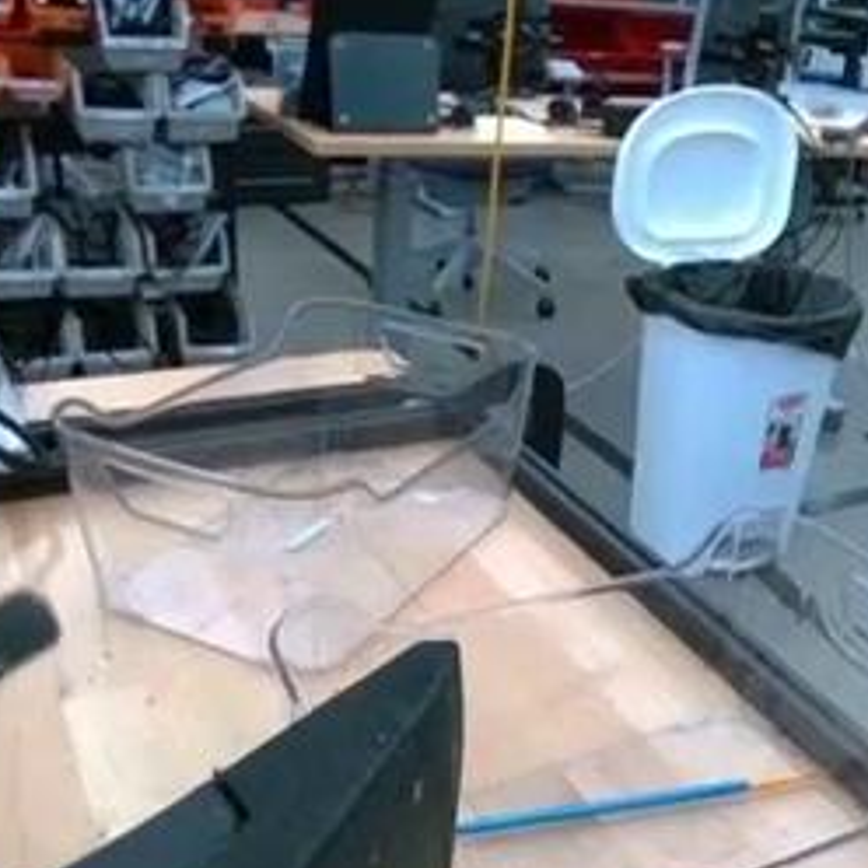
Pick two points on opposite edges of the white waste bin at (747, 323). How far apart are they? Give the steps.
True size ~ 41.3 cm
Edge pixels: (644, 333), (858, 320)
Size in the image = sqrt((858 - 644)**2 + (333 - 320)**2) = 214 px
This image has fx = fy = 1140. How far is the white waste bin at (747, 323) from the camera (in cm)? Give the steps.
Distance from the camera = focal length * true size / size in the image = 1140 * 41.3 / 214 = 220.0 cm
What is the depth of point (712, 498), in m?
2.298
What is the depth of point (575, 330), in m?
3.581
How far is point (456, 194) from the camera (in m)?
3.205
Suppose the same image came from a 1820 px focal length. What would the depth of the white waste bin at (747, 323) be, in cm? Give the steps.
Distance from the camera = focal length * true size / size in the image = 1820 * 41.3 / 214 = 351.2 cm
